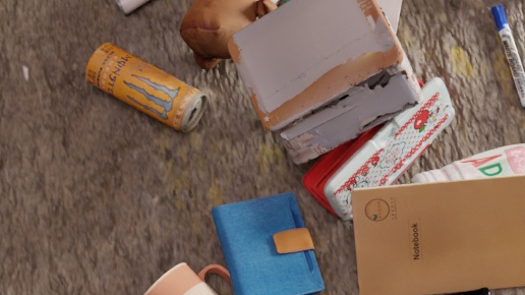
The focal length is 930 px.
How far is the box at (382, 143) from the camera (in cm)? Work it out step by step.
Edges: (319, 202), (447, 89)
Actual size ≈ 20.7 cm
Apparent size = √((447 - 319)² + (202 - 89)²) = 171 px
Depth = focal length · actual size / apparent size = 930 · 20.7 / 171 = 112.6 cm
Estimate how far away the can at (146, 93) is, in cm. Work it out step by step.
Edges: (89, 58), (201, 117)
Actual size ≈ 15.8 cm
Apparent size = √((201 - 89)² + (117 - 58)²) = 127 px
Depth = focal length · actual size / apparent size = 930 · 15.8 / 127 = 115.7 cm
